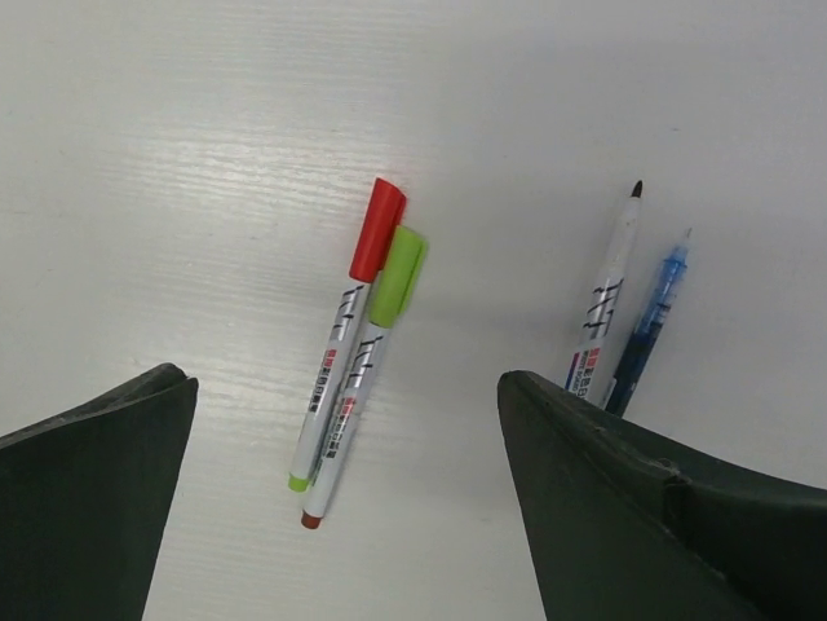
### In this wrist-cam shot, is the lime pen cap at [397, 281] on the left or the right side of the fingers?
right

### left or right to line up w/ the blue pen?
right

### How much approach distance remains between the fingertips and the red cap at [387, 201]?
0.094 m

### The lime pen cap at [397, 281] — how far ahead of the fingertips along the approach axis?
0.074 m

### left or right of the gripper, the red cap at [387, 201]?
right

